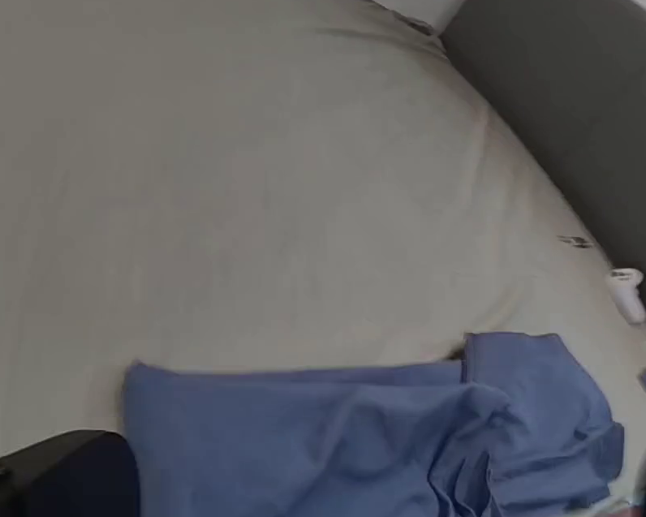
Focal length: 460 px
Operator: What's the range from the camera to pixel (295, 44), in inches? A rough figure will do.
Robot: 28
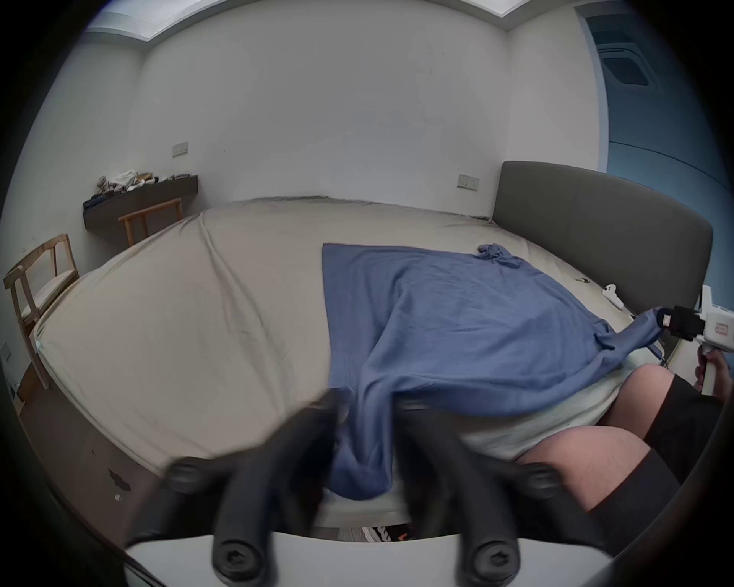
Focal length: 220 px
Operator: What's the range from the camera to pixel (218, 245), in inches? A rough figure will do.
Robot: 20
